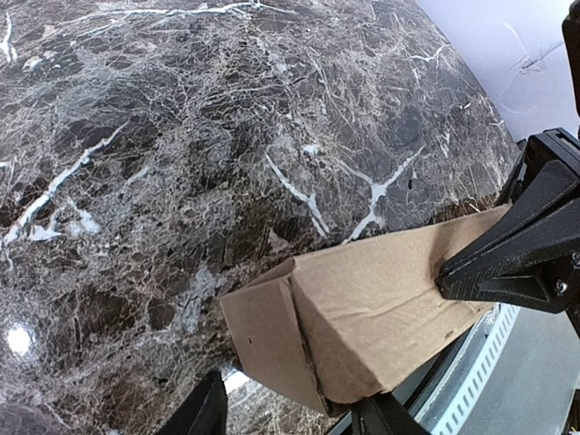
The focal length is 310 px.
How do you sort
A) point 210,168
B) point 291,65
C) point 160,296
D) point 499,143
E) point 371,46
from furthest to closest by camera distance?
point 499,143 > point 371,46 > point 291,65 > point 210,168 > point 160,296

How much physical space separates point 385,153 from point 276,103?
0.356 feet

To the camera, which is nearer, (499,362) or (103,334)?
(103,334)

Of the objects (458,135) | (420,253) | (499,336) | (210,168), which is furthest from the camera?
(458,135)

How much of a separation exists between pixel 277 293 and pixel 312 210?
0.119 m

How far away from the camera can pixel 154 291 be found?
158 millimetres

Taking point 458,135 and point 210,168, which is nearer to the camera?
point 210,168

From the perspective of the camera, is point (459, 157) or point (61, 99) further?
point (459, 157)

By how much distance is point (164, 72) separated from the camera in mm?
197

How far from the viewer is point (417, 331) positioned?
0.321 ft

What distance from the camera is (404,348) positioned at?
3.50 inches

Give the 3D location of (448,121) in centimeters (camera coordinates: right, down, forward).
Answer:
(21.0, -12.2, 34.1)

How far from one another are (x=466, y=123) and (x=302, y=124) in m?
0.279

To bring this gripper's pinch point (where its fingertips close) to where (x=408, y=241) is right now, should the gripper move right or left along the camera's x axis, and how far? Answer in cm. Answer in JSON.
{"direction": "right", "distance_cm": 4.9}

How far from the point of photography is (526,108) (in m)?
0.461

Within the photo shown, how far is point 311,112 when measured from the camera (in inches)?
9.54

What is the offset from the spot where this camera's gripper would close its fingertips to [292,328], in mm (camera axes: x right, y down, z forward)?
(1, -18, 6)

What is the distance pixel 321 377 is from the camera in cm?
8.9

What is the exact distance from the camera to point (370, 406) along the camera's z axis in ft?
0.228

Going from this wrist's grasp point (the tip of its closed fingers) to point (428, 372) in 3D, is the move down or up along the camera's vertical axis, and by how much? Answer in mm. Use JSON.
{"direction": "down", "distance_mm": 75}

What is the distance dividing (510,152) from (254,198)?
47.3 centimetres

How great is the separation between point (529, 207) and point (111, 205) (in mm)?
211

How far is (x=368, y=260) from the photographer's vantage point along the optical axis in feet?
0.350

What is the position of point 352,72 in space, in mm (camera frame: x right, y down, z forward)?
(70, -147, 284)

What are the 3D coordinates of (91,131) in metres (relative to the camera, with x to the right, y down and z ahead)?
(-0.120, -0.054, 0.165)

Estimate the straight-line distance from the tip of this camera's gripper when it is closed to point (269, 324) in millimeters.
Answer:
26

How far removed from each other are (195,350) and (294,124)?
0.566ft
